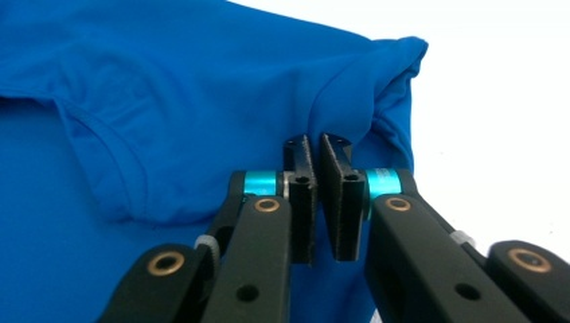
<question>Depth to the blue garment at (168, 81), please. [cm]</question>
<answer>Roughly 15.7 cm.</answer>
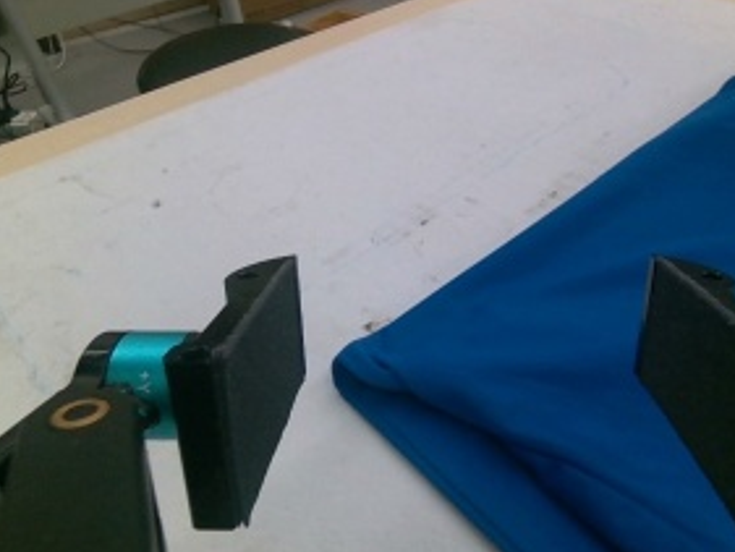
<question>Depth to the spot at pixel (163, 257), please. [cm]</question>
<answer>Roughly 29.8 cm.</answer>
